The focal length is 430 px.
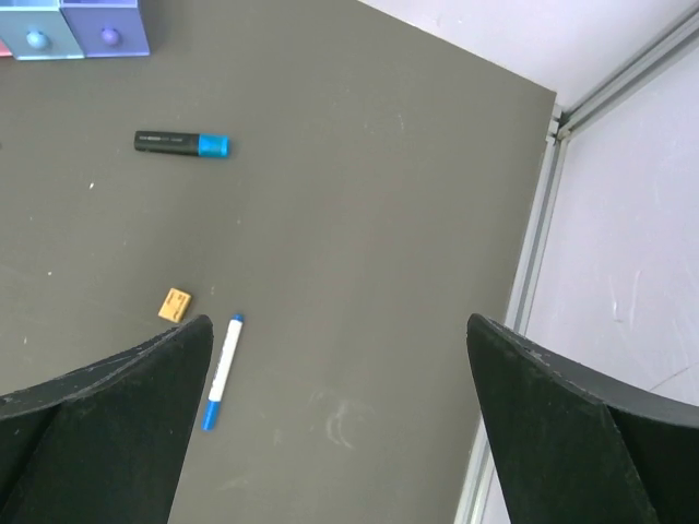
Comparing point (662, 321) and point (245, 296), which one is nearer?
point (662, 321)

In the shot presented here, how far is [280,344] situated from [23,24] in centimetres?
44.2

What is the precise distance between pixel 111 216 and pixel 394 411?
0.390 metres

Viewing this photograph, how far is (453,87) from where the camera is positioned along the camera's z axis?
612mm

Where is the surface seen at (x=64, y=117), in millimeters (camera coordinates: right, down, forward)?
(-331, -173, 492)

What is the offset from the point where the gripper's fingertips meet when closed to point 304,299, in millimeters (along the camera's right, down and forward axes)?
(-49, 20, 352)

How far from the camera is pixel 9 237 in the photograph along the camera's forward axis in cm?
45.2

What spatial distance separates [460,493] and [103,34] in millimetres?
666

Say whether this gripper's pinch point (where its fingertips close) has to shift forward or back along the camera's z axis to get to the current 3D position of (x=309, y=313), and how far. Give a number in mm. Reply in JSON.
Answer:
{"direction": "forward", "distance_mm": 349}

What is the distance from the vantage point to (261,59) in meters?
0.560

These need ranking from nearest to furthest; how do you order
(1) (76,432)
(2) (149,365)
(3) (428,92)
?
(1) (76,432) → (2) (149,365) → (3) (428,92)

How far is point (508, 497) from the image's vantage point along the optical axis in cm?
11.2

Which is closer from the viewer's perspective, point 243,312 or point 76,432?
point 76,432

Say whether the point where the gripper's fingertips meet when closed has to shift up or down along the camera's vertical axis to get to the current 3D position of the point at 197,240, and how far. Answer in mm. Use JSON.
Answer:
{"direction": "up", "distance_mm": 49}

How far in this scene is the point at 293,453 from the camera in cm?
46.1

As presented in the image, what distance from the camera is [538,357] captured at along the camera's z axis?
0.336 feet

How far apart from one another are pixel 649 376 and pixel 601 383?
37.1 cm

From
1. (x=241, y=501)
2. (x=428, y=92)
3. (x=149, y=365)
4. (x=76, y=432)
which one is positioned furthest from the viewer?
(x=428, y=92)

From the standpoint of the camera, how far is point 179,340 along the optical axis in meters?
0.119

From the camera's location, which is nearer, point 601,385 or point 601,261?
point 601,385

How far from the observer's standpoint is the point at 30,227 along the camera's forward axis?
45.8 centimetres

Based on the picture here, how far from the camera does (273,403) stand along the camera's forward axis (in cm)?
46.8

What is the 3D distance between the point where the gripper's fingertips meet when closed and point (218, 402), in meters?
0.357

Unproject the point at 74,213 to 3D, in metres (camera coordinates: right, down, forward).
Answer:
(-0.305, -0.058, 0.471)

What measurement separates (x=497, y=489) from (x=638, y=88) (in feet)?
1.759

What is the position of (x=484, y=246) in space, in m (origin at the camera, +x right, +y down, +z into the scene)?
(0.178, -0.026, 0.564)

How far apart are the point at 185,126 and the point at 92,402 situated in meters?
0.506
